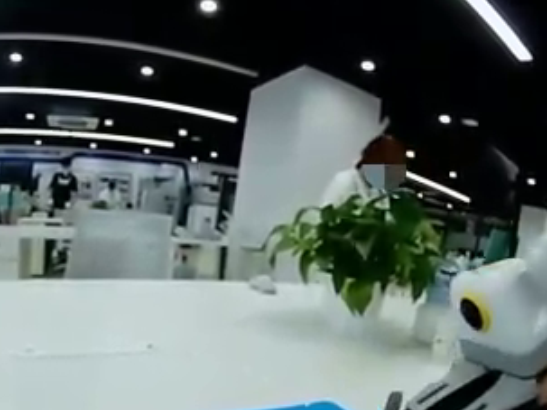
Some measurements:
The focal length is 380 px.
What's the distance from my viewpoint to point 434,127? 406 centimeters
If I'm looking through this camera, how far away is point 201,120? 513 centimeters
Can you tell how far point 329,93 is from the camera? 333 centimeters
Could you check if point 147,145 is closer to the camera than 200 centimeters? no
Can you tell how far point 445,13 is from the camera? 228 centimeters
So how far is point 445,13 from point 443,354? 249 centimeters
